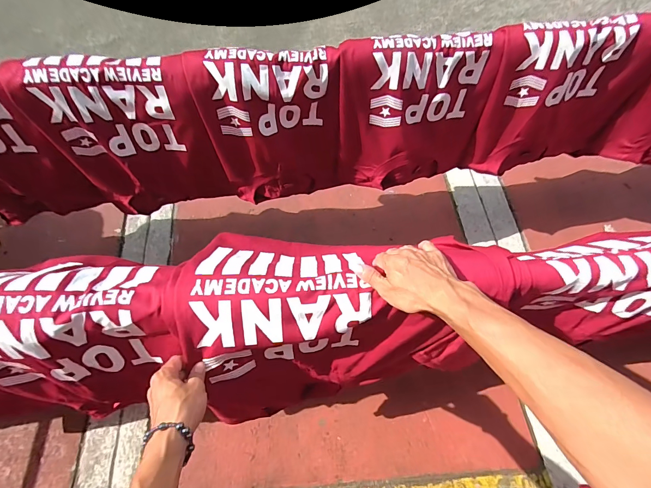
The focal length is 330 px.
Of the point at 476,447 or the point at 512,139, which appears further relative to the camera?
the point at 476,447

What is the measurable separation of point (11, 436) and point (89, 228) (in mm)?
659

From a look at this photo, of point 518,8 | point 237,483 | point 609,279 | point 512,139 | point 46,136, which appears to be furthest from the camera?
point 518,8

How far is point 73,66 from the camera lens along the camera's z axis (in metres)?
0.595

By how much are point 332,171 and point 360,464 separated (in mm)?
773

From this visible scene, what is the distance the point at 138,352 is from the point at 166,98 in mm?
460

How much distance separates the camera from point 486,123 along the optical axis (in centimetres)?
76.4

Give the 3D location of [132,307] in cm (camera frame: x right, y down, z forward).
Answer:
(-25.2, 8.4, 43.5)

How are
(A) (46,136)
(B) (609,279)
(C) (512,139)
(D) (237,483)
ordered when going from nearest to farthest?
1. (B) (609,279)
2. (A) (46,136)
3. (C) (512,139)
4. (D) (237,483)

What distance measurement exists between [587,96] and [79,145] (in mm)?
1104

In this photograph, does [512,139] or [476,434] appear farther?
[476,434]

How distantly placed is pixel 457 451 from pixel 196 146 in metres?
1.003

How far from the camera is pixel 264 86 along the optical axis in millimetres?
638

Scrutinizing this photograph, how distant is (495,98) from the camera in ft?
2.345

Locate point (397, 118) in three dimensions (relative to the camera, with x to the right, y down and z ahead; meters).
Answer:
(0.154, -0.268, 0.711)

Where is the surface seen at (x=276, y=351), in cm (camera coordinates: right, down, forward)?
(-7.3, 16.0, 49.6)

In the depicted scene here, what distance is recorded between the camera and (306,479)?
869 millimetres

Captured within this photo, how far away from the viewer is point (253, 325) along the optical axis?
43.9cm

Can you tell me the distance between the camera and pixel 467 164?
85.8cm

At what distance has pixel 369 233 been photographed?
119.3 cm

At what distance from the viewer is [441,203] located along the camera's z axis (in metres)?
1.177

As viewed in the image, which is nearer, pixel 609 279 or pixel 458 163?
pixel 609 279

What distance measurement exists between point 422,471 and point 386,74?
95.6cm
